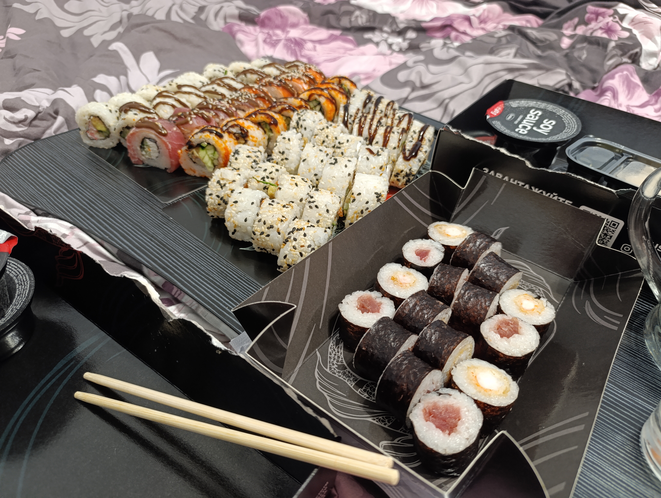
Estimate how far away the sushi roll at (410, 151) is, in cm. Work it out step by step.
Edge pixels: (426, 124), (400, 188)
Physical span ≈ 6.6 cm
Span in the image = √((426 − 400)² + (188 − 124)²) = 69 px
Focal length ≈ 440 px
Depth = focal length × physical span ÷ span in the image = 440 × 6.6 ÷ 69 = 42.1 cm
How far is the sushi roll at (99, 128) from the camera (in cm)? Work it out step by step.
Edge pixels: (97, 102), (97, 147)
Physical span ≈ 4.5 cm
Span in the image = 147 − 102 = 45 px
Depth = focal length × physical span ÷ span in the image = 440 × 4.5 ÷ 45 = 44.0 cm
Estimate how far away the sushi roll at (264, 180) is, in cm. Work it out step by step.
Edge pixels: (284, 167), (269, 198)
Physical span ≈ 2.9 cm
Span in the image = √((284 − 269)² + (198 − 167)²) = 34 px
Depth = focal length × physical span ÷ span in the image = 440 × 2.9 ÷ 34 = 37.5 cm
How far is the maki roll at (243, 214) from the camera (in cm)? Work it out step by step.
Edge pixels: (252, 189), (232, 238)
Physical span ≈ 4.0 cm
Span in the image = √((252 − 232)² + (238 − 189)²) = 53 px
Depth = focal length × physical span ÷ span in the image = 440 × 4.0 ÷ 53 = 33.2 cm
